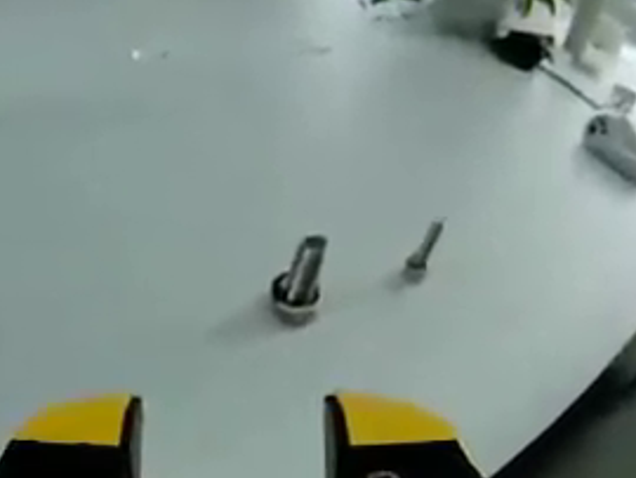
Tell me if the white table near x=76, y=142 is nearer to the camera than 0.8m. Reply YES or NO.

YES

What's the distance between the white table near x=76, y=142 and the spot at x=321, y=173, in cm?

Close to 24.3cm.

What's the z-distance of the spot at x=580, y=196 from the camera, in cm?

Looks like 59.8cm.

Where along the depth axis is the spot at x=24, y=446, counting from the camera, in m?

It's roughly 0.077m from the lens.

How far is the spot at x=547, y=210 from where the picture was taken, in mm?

548mm, roughly.

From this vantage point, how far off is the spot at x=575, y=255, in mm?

I'd say 501mm.

